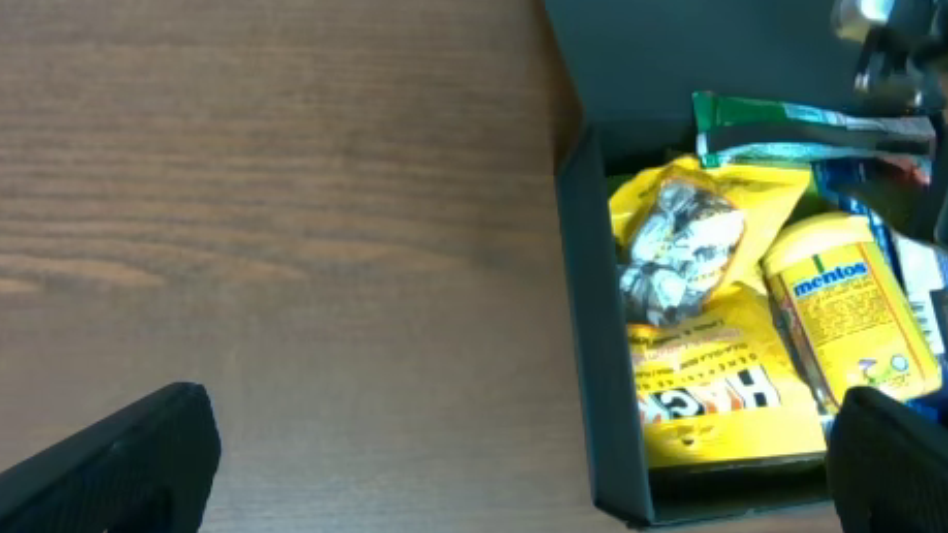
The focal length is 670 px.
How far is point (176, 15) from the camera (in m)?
0.40
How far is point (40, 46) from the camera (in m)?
0.38
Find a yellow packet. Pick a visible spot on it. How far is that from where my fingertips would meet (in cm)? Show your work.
Where the fingertips would meet: pixel (511, 423), depth ~ 9.5 cm
Yellow packet: pixel (725, 401), depth ~ 30.5 cm
Ahead = object depth - fingertip depth = 30.5 - 9.5 = 21.0 cm
Right of the fingertips ~ 9.6 cm
Down from the fingertips ~ 6.5 cm
Total distance = sqrt(ahead**2 + right**2 + down**2) = sqrt(21.0**2 + 9.6**2 + 6.5**2) = 24.0 cm
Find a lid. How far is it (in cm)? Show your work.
Pixel: (827, 232)
Opposite edges: (766, 254), (866, 220)
Apparent span = sqrt((866 - 766)**2 + (254 - 220)**2) = 106 px
True span ~ 5.2 cm
Distance from the camera = focal length * true span / apparent span = 670 * 5.2 / 106 = 32.9 cm
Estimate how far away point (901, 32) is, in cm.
20.7
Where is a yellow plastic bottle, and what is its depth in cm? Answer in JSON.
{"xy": [835, 288], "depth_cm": 32.0}
